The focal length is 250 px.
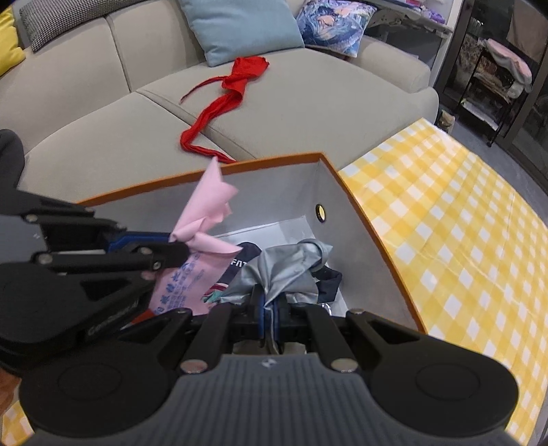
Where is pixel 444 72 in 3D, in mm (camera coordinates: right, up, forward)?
(1510, 1374, 1513)

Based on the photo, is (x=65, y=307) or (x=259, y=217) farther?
(x=259, y=217)

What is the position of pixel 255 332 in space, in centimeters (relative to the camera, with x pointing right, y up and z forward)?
(-0.5, -3.7, 8.9)

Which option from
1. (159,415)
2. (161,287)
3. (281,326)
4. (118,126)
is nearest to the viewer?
(159,415)

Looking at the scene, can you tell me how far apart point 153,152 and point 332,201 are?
331mm

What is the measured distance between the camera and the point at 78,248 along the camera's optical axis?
12.4cm

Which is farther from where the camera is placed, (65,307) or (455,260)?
(455,260)

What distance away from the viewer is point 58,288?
70 millimetres

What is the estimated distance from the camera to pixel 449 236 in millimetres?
360

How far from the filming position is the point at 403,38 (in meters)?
1.501

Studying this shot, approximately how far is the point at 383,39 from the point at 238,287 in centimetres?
239.9

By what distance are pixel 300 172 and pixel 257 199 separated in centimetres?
6.0

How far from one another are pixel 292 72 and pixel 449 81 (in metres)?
2.009

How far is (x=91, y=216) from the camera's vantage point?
0.138m

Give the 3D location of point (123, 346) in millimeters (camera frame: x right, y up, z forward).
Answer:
(-41, -32, 58)

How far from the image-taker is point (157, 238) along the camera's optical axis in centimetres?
16.1

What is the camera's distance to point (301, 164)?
0.891 feet

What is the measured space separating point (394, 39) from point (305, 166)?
7.509ft

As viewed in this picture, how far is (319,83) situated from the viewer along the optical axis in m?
0.613

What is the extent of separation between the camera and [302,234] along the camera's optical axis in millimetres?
341

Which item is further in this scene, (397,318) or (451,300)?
(451,300)

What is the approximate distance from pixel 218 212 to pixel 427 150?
53.1 cm

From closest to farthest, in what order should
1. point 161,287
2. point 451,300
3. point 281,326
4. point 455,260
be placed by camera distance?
point 281,326, point 161,287, point 451,300, point 455,260
